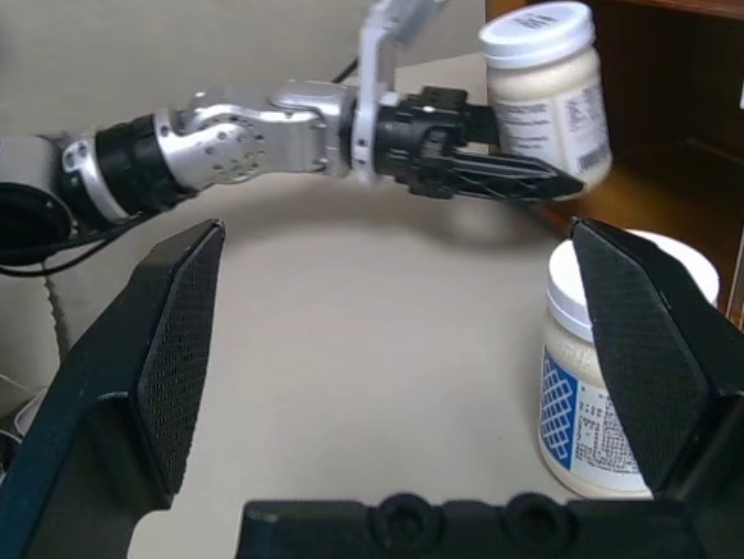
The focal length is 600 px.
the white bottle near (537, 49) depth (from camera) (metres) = 0.291
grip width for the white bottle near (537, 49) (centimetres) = 5.5
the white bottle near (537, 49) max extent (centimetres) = 8.6
